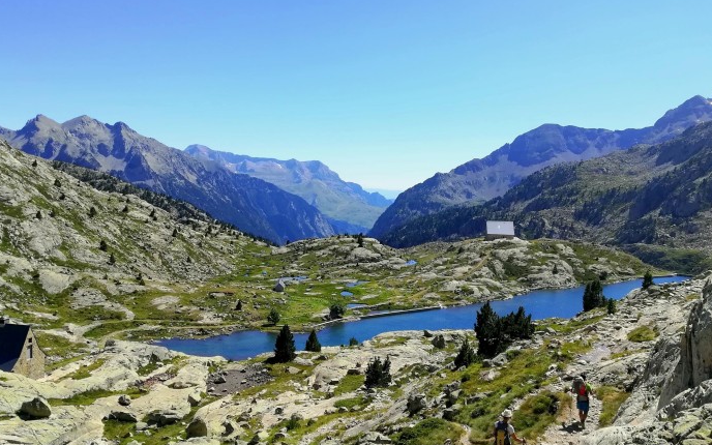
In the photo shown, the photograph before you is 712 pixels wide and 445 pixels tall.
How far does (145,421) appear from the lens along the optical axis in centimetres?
5276

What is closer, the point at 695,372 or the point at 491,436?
the point at 695,372

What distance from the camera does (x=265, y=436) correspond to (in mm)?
43086

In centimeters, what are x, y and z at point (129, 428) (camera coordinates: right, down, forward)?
(-2481, 2265, 4968)

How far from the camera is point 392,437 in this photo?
107 feet

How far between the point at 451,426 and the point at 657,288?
174 feet

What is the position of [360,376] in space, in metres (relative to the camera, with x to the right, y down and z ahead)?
(0.63, 23.78, 71.42)

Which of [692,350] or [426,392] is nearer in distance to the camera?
[692,350]

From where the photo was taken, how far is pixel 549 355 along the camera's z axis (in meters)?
46.4

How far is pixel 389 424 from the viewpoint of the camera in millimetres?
37257

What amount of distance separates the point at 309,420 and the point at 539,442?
27588mm

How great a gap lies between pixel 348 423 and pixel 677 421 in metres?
34.1

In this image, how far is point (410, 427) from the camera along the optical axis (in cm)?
3276

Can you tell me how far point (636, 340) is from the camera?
1735 inches

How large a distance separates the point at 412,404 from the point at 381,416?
15.7 feet

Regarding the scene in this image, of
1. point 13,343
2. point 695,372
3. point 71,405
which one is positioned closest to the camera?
point 695,372

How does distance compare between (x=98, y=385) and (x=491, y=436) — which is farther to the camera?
(x=98, y=385)

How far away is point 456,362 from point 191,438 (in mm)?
33313

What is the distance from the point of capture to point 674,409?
19108 millimetres

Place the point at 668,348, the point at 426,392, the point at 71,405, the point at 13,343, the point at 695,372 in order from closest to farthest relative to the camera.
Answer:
the point at 695,372 → the point at 668,348 → the point at 426,392 → the point at 71,405 → the point at 13,343

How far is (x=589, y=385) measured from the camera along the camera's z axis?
31744 millimetres

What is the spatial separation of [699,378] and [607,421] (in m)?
8.69

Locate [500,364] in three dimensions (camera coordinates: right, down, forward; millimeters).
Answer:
(15648, 15531, 50964)
